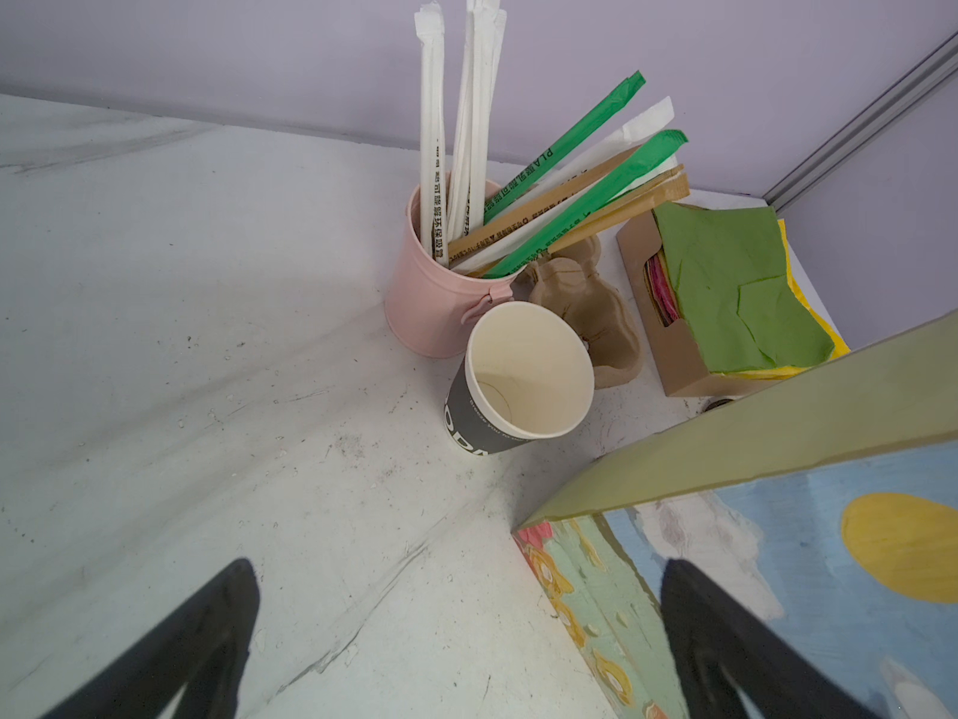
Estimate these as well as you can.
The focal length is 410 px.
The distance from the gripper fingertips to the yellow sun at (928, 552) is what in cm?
12.9 centimeters

